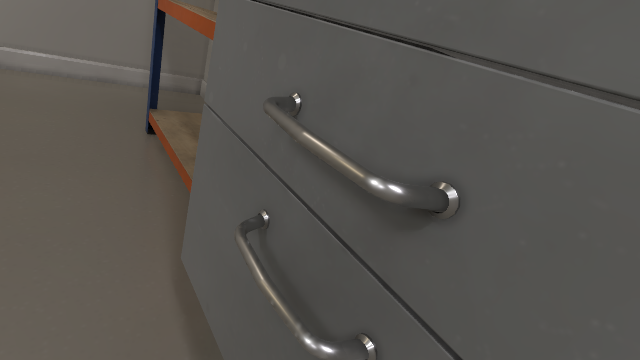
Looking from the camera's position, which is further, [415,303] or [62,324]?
[62,324]

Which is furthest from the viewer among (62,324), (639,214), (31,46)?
(31,46)

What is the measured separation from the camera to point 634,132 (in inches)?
4.70

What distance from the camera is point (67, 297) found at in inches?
24.02

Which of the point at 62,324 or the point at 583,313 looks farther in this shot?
the point at 62,324

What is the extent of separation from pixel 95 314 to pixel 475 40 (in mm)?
729

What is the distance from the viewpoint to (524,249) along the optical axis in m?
0.15

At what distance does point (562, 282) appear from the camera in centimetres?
13.8

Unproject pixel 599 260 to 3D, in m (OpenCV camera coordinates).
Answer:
(0.111, 0.032, 0.128)

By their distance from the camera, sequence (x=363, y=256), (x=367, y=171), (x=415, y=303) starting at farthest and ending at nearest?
(x=363, y=256)
(x=415, y=303)
(x=367, y=171)

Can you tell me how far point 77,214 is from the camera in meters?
0.81

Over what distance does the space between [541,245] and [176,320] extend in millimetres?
666

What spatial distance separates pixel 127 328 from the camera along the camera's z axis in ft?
1.94

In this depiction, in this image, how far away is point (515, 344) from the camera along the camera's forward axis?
153mm

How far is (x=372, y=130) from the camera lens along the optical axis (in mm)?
218

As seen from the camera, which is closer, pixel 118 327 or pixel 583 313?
pixel 583 313

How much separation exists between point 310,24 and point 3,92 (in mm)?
1642

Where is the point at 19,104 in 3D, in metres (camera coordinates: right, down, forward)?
(-1.154, -0.290, 1.245)

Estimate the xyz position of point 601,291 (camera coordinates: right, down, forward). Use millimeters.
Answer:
(111, 44, 128)

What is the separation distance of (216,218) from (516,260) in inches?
14.49

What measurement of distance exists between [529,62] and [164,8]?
123.7cm

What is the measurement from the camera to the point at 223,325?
1.412 ft

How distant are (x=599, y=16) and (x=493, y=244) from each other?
10.4cm
